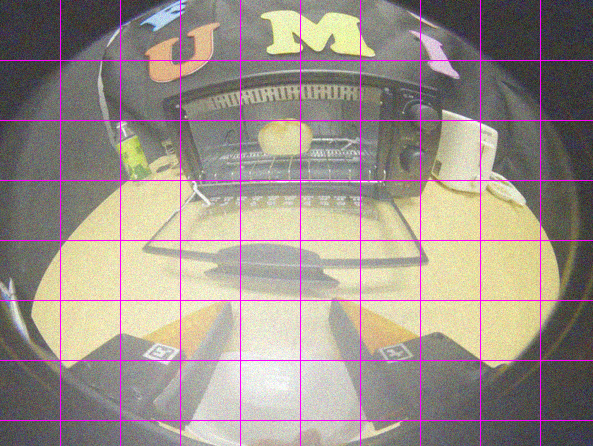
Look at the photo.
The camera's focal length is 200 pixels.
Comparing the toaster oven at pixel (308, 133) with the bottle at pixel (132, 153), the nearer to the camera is the toaster oven.
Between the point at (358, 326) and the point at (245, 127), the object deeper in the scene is the point at (245, 127).
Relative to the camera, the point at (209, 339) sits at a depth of 8.4cm.
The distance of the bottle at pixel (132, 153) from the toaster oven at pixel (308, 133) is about 41.5cm.
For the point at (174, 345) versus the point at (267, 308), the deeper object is the point at (267, 308).
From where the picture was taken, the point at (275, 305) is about 15.7cm away.
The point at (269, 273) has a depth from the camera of 14.7cm.
